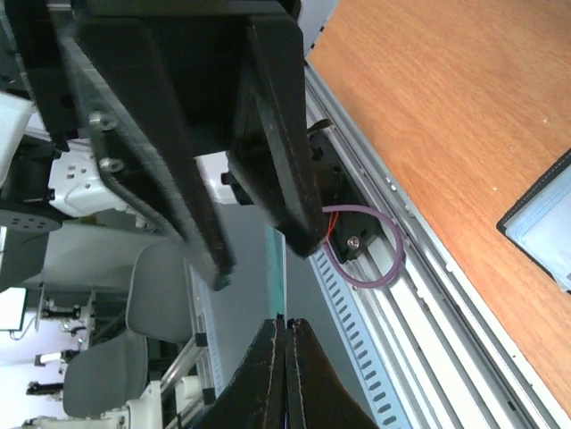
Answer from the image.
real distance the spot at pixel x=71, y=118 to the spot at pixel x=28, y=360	357 centimetres
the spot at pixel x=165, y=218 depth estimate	11 centimetres
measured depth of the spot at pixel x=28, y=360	283 centimetres
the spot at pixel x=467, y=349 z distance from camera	29 centimetres
